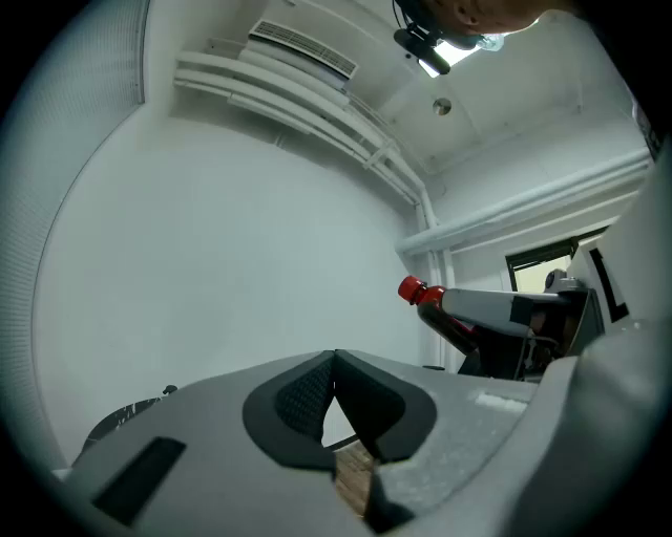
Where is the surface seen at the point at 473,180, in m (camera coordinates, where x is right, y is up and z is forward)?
(1.644, 1.053, 1.398)

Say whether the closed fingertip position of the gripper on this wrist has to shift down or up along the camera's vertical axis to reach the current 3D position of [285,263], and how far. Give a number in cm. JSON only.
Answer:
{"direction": "up", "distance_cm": 8.6}

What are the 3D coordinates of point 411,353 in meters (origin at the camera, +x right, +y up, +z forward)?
(0.839, -0.957, 1.544)

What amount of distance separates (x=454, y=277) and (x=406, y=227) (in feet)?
3.096

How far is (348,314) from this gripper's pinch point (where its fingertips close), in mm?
1171

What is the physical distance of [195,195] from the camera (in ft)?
2.621

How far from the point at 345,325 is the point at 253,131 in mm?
1990

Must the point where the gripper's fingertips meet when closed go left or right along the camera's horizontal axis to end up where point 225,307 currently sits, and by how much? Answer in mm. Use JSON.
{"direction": "left", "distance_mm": 643}

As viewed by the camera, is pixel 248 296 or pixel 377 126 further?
pixel 377 126

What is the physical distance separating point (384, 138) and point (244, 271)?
172.2cm

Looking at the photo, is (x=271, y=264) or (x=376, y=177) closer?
(x=271, y=264)

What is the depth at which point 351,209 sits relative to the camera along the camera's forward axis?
1.563 m

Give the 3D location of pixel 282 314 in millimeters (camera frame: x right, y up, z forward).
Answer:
(-340, -295, 969)

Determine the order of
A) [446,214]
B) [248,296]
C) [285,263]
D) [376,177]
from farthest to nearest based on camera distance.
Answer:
[376,177], [446,214], [285,263], [248,296]

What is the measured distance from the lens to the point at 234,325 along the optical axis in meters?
0.795

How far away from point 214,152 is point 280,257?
3.460 ft

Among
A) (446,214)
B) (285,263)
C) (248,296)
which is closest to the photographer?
(248,296)

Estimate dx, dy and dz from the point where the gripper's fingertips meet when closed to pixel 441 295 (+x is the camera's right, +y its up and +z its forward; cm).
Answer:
(9.9, 2.6, 3.2)

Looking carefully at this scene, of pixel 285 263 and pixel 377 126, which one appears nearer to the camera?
pixel 285 263

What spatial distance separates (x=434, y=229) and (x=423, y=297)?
166.6 centimetres

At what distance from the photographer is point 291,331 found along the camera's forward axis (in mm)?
967

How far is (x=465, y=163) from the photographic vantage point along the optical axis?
58.49 inches

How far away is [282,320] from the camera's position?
960 mm

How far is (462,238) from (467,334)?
1.746 meters

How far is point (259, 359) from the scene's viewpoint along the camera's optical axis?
2.679ft

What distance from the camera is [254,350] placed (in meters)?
0.816

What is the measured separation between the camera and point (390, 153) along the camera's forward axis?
1.374 m
